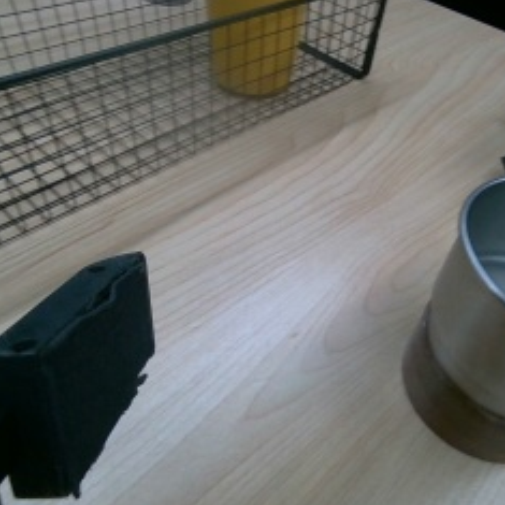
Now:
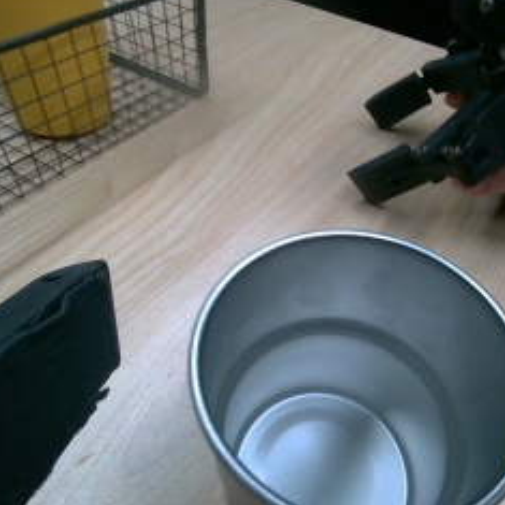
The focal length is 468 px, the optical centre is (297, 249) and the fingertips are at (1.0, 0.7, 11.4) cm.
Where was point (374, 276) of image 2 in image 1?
out of view
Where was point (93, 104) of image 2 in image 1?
[279, 73]
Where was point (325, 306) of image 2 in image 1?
out of view
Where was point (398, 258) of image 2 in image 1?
out of view
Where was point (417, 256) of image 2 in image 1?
out of view
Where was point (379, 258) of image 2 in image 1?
out of view
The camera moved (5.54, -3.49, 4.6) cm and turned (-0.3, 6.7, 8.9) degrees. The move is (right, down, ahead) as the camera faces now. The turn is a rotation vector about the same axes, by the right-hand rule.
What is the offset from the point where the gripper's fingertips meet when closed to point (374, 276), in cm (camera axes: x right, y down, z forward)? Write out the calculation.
Same point in image 1: out of view, so can't triangulate
Depth ≈ 14.1 cm
Right of the camera = (x − centre x) × depth ÷ focal length = (374 − 297) × 14.1 ÷ 468 = 2.3 cm
Down from the camera = (y − centre y) × depth ÷ focal length = (276 − 249) × 14.1 ÷ 468 = 0.8 cm
Offset = (right, down, depth) − fingertips = (2.3, 0.8, 14.1) − (1.0, 0.7, 11.4) = (1.3, 0.1, 2.7) cm
Would the fingertips close on that exact spot? no
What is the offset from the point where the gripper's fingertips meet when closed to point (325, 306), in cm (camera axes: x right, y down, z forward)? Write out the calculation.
Same point in image 1: out of view, so can't triangulate
Depth ≈ 15.2 cm
Right of the camera = (x − centre x) × depth ÷ focal length = (325 − 297) × 15.2 ÷ 468 = 0.9 cm
Down from the camera = (y − centre y) × depth ÷ focal length = (306 − 249) × 15.2 ÷ 468 = 1.9 cm
Offset = (right, down, depth) − fingertips = (0.9, 1.9, 15.2) − (1.0, 0.7, 11.4) = (-0.1, 1.2, 3.8) cm
Would the fingertips close on that exact spot? no
